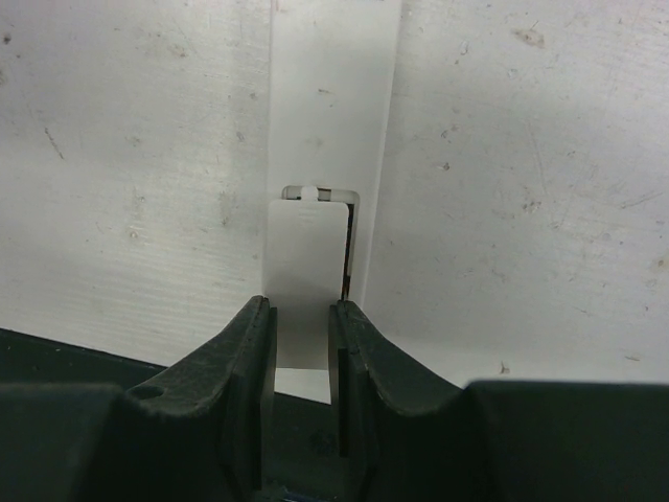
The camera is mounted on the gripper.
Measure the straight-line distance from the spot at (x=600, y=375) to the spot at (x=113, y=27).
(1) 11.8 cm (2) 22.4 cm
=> 2
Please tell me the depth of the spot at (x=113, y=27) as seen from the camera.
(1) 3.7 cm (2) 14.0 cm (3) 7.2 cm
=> 2
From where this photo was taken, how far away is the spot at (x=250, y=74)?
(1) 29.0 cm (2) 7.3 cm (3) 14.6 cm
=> 3
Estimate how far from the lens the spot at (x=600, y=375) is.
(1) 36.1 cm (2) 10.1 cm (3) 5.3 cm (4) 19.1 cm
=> 4
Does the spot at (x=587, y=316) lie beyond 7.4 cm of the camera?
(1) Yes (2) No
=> 1
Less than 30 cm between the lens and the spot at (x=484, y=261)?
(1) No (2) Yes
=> 2
